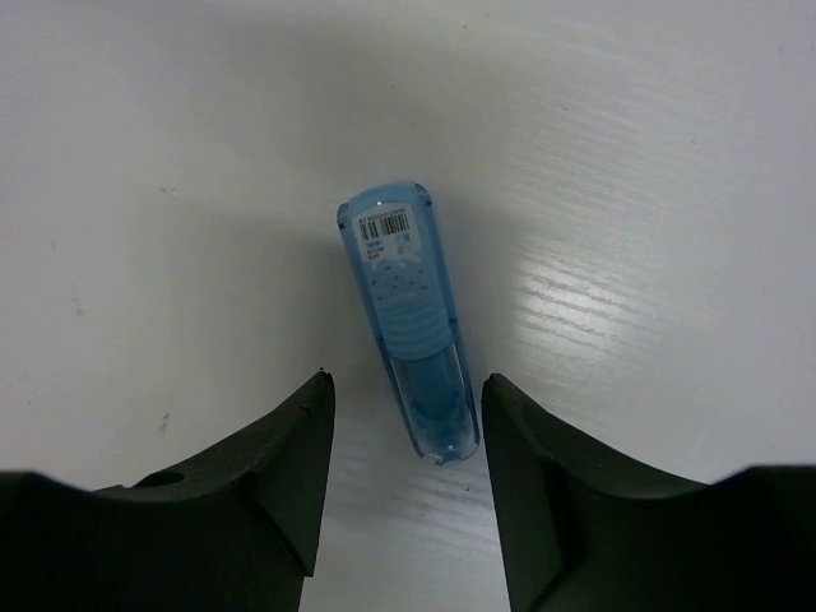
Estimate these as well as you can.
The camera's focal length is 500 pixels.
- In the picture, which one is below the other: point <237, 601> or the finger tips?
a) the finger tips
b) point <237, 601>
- b) point <237, 601>
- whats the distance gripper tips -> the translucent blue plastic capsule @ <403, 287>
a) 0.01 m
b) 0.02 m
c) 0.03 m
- c) 0.03 m
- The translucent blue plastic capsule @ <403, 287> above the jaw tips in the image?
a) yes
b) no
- a) yes
